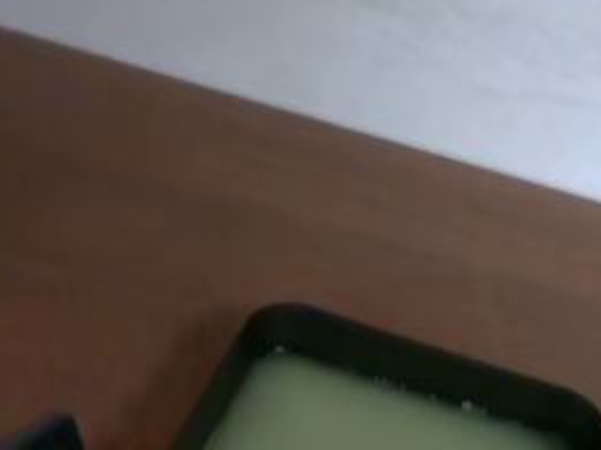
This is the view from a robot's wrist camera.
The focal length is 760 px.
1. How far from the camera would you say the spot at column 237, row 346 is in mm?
Around 391 millimetres.
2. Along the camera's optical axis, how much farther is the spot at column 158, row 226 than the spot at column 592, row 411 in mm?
Around 147 millimetres.
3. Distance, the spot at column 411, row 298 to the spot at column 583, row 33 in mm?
Around 268 millimetres.
